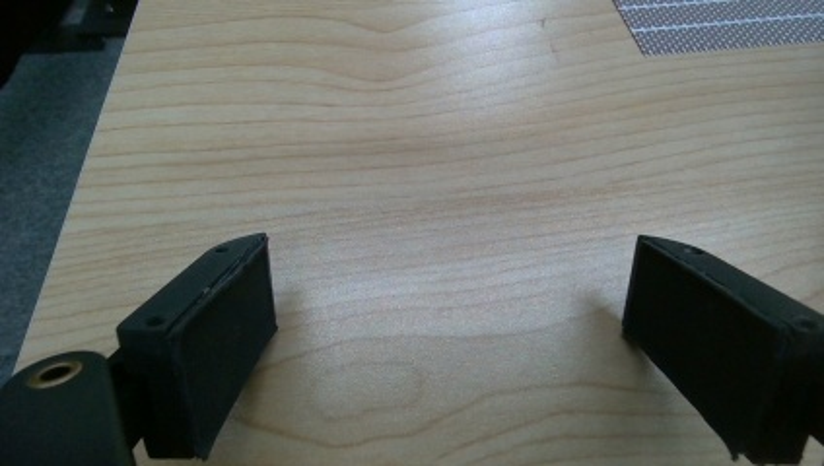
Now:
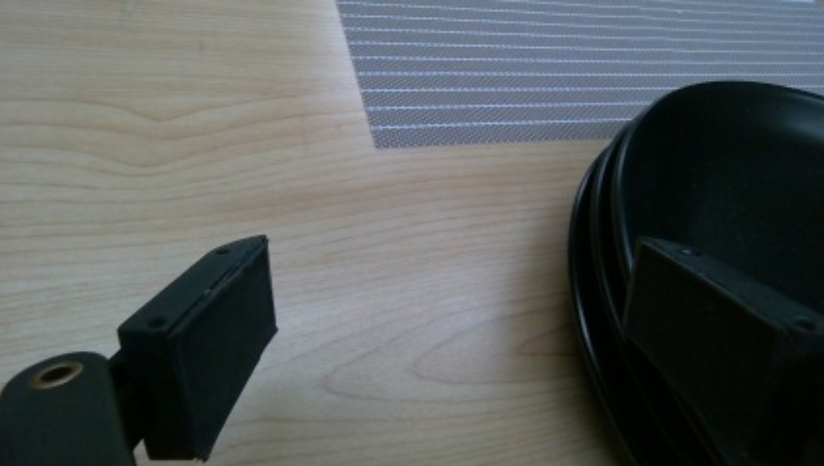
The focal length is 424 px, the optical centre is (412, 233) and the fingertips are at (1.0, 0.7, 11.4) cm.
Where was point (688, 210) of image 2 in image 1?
out of view
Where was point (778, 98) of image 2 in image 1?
out of view
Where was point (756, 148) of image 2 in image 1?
out of view
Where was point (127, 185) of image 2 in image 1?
[365, 101]
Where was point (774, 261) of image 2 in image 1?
out of view
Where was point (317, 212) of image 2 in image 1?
[589, 131]
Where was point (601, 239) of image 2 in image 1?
out of view
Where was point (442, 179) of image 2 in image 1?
[741, 90]
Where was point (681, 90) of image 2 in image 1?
out of view
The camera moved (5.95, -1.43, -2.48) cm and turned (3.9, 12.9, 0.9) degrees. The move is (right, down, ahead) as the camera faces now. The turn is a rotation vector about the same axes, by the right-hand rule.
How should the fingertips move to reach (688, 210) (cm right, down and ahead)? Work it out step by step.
In image 1: out of view, so can't triangulate
Depth by eye ≈ 17.2 cm
Right of the camera ≈ 11.4 cm
Down from the camera ≈ -0.9 cm
Offset = (right, down, depth) − fingertips = (11.4, -0.9, 17.2) − (1.0, 0.7, 11.4) = (10.4, -1.6, 5.8) cm
Between the fingers? no
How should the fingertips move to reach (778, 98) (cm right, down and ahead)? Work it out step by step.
In image 1: out of view, so can't triangulate
Depth by eye ≈ 18.5 cm
Right of the camera ≈ 16.2 cm
Down from the camera ≈ -6.0 cm
Offset = (right, down, depth) − fingertips = (16.2, -6.0, 18.5) − (1.0, 0.7, 11.4) = (15.2, -6.7, 7.1) cm
Between the fingers? no
